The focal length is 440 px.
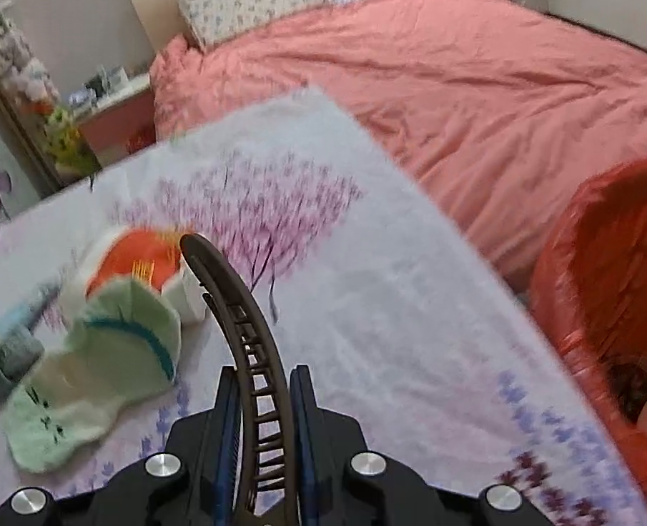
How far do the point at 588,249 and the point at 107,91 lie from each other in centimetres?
213.5

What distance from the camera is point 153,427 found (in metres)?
0.199

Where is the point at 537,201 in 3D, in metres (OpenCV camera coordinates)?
(0.326, -0.093, 0.609)

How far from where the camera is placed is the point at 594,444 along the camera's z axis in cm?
14.3

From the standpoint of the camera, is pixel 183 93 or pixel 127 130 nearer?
pixel 183 93

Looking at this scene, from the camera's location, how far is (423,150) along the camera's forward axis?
77.1cm

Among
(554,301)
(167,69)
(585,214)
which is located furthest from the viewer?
(167,69)

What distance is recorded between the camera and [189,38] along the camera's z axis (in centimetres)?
181.3

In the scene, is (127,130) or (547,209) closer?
(547,209)

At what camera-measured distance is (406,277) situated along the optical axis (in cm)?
23.2

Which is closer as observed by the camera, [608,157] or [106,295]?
[106,295]

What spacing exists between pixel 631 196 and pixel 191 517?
0.336 m

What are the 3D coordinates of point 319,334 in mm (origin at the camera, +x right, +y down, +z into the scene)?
(-2, 36, 220)

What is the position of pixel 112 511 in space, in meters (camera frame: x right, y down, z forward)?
(-0.033, 0.040, 0.056)

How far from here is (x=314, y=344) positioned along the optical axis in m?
0.216

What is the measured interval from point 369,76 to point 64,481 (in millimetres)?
1147

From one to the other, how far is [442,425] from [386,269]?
0.315ft

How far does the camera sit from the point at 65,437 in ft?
0.654

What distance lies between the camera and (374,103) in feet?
3.170

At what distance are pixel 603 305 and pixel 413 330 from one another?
9.07 inches

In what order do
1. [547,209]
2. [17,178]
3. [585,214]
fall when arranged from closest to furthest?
[585,214] → [547,209] → [17,178]

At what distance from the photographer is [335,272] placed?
24.8cm

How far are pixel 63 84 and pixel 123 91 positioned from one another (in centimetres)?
43.9
